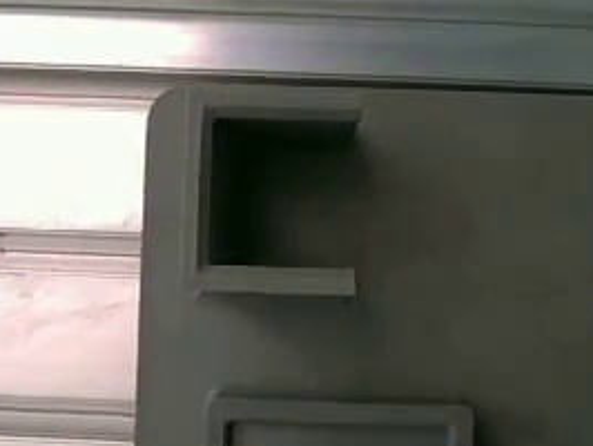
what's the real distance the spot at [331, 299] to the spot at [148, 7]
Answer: 84 millimetres
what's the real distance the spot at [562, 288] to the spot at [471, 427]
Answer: 40 millimetres
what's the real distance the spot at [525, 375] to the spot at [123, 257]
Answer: 98 millimetres
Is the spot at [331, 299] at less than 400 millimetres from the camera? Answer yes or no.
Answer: yes
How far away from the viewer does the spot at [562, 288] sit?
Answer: 204 millimetres
